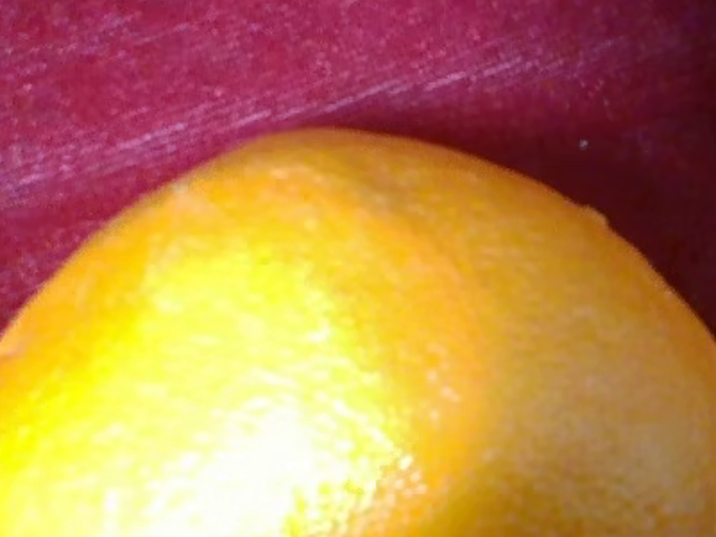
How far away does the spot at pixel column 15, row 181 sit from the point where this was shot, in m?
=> 0.119
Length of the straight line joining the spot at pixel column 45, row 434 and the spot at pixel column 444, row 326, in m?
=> 0.031
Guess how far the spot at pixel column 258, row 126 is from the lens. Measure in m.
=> 0.121
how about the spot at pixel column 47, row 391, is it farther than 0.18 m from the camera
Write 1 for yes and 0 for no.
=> 0
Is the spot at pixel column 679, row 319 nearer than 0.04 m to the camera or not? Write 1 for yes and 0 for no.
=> 0
